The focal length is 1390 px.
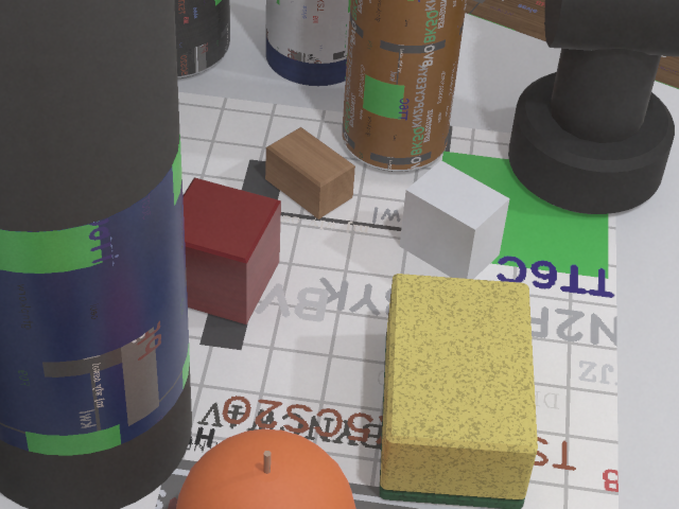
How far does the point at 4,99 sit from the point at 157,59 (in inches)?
1.90

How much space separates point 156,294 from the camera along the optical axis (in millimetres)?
476

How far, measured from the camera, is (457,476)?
21.07 inches

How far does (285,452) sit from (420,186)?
177 millimetres

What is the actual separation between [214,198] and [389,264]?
0.09 m

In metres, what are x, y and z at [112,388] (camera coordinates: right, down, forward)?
(-0.080, 0.047, 0.490)

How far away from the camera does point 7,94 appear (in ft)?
1.27

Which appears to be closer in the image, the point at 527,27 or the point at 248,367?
the point at 248,367

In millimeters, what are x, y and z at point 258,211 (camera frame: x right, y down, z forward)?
(-35, -19, 602)

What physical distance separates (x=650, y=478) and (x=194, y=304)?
20.8 cm

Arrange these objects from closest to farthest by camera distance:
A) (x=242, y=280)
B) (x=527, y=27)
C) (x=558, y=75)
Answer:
1. (x=242, y=280)
2. (x=558, y=75)
3. (x=527, y=27)

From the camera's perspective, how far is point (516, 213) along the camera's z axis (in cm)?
66.9

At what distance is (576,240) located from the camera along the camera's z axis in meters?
0.66

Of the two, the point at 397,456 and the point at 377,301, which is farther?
the point at 377,301

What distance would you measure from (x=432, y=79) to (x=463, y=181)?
5.2 cm

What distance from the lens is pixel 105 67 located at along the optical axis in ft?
1.29

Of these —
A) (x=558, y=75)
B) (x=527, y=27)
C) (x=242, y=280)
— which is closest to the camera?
(x=242, y=280)

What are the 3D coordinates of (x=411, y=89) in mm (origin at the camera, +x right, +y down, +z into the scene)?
(33, -76, 644)

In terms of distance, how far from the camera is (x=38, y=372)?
1.559 ft

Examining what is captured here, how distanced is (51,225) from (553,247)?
296 mm

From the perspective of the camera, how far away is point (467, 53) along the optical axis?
75.6cm

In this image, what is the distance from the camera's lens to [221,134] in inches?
27.53
